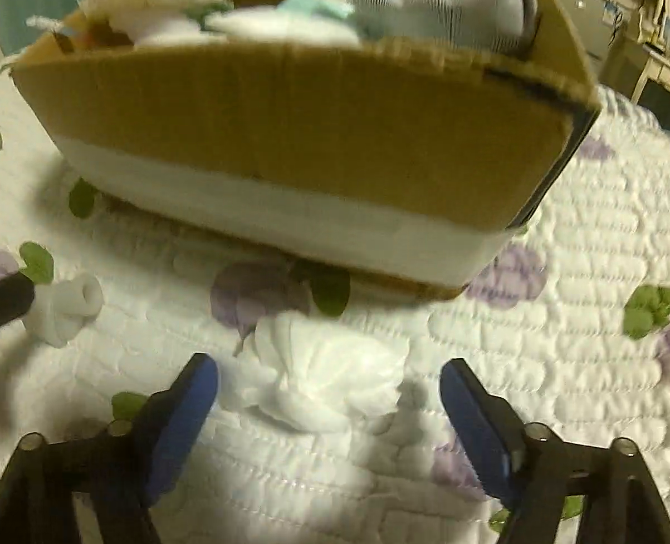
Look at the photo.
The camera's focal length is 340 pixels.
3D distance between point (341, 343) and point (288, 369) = 1.9 cm
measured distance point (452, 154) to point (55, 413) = 18.9 cm
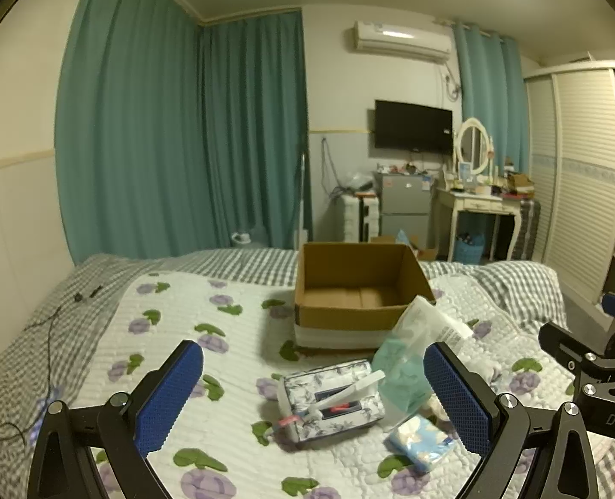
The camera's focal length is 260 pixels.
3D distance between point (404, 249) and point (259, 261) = 35.8 cm
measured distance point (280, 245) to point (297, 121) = 114.7 cm
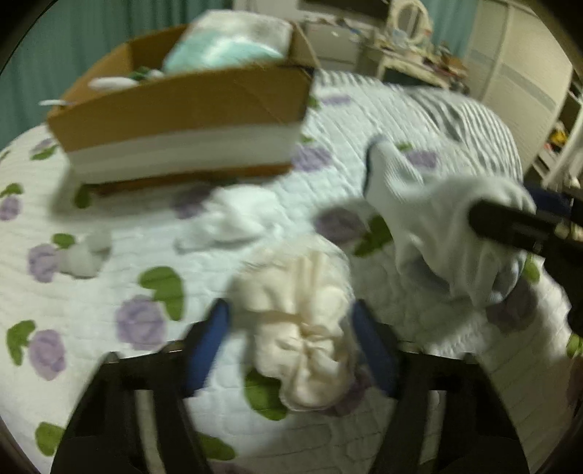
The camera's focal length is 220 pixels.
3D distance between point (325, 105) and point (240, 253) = 22.4 cm
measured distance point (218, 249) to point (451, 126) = 28.3 cm
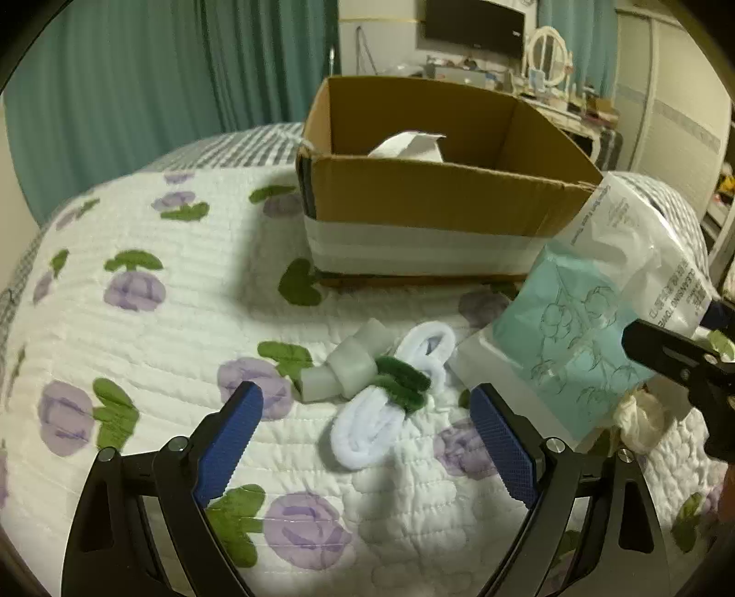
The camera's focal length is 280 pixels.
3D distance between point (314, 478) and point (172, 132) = 171.8 cm
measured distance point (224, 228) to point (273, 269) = 6.5 cm
